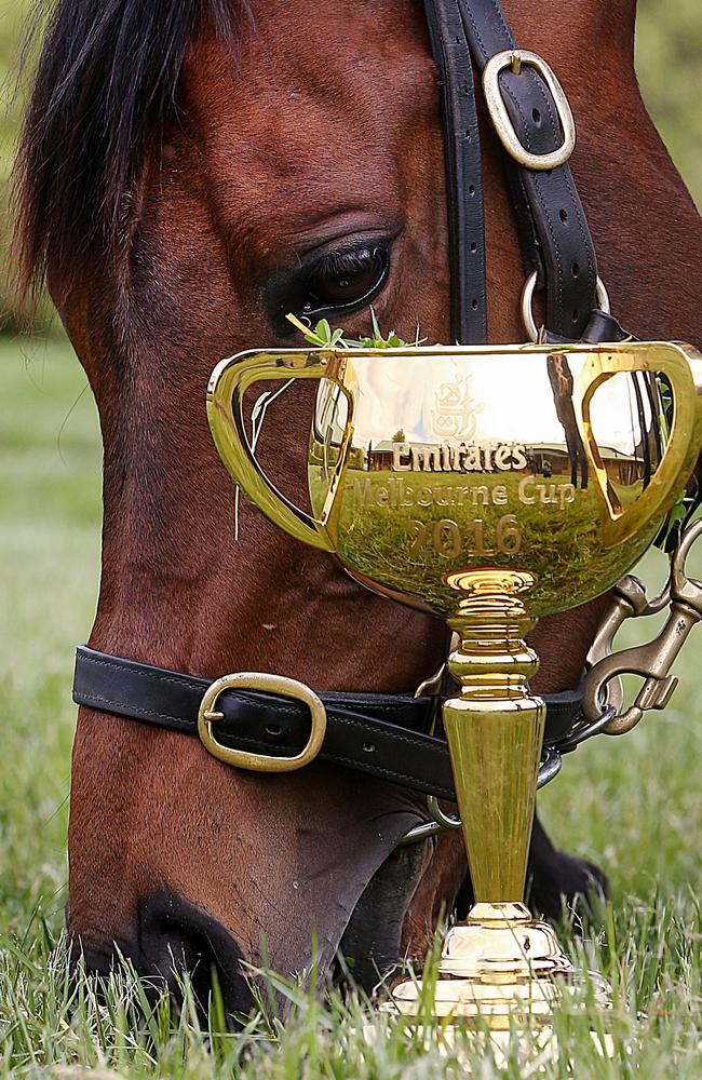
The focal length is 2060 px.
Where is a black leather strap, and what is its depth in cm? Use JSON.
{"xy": [285, 719], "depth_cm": 97.5}
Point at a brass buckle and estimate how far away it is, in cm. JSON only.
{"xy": [269, 688], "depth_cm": 96.9}
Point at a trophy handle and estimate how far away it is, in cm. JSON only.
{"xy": [242, 448], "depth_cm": 92.9}
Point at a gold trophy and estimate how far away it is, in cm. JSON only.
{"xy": [483, 558], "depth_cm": 91.6}
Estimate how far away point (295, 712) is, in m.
0.976
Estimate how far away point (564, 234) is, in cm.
100.7
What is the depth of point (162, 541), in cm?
97.8
